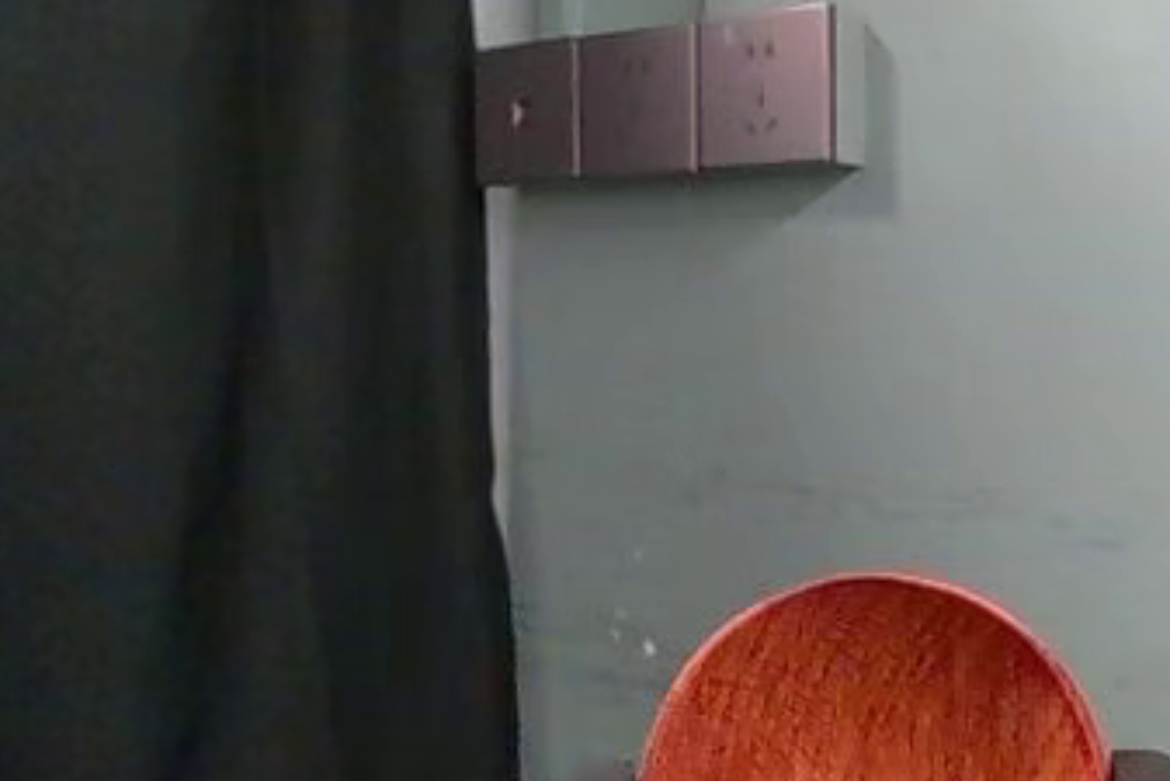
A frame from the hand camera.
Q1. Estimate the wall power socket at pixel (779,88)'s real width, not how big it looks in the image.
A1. About 9.2 cm.

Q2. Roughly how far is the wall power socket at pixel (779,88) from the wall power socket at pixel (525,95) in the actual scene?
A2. About 18.2 cm.

